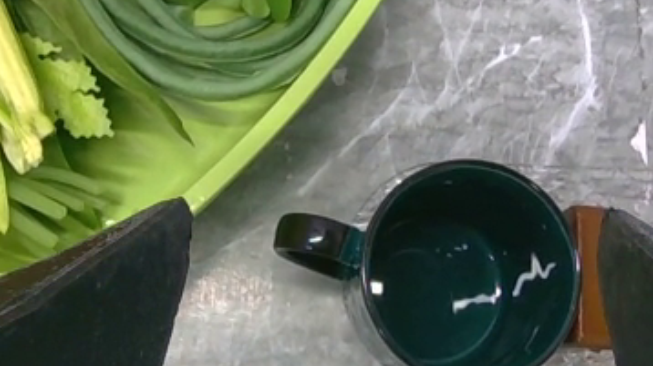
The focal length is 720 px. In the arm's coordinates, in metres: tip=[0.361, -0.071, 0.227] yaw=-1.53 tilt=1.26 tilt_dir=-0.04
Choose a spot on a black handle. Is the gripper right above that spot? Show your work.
Black handle: pixel (316, 243)
Where the gripper would land: (305, 326)
Gap right in the image ~ -0.004 m
Gap up in the image ~ 0.025 m
Image right, in the arm's axes = (cos(yaw), sin(yaw)) = (cos(-1.53), sin(-1.53)) = (0.041, -0.999)
Image up, in the arm's axes = (-sin(yaw), cos(yaw)) = (0.999, 0.041)
Move = gap right * image right + gap up * image up = -0.004 * (0.041, -0.999) + 0.025 * (0.999, 0.041) = (0.025, 0.005) m
New position = tip + move = (0.361, -0.071) + (0.025, 0.005) = (0.386, -0.066) m
Distance to move = sqrt(0.025**2 + 0.005**2) = 0.025 m
Lined up (within 0.02 m)? 0.025 >= 0.02, so no
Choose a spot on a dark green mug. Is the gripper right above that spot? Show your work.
Dark green mug: pixel (462, 274)
Where the gripper would land: (305, 326)
Gap right in the image ~ 0.074 m
Gap up in the image ~ 0.027 m
Image right, in the arm's axes = (cos(yaw), sin(yaw)) = (cos(-1.53), sin(-1.53)) = (0.041, -0.999)
Image up, in the arm's axes = (-sin(yaw), cos(yaw)) = (0.999, 0.041)
Move = gap right * image right + gap up * image up = 0.074 * (0.041, -0.999) + 0.027 * (0.999, 0.041) = (0.030, -0.073) m
New position = tip + move = (0.361, -0.071) + (0.030, -0.073) = (0.391, -0.144) m
Distance to move = sqrt(0.030**2 + (-0.073)**2) = 0.079 m
Lined up (within 0.02 m)? 0.079 >= 0.02, so no
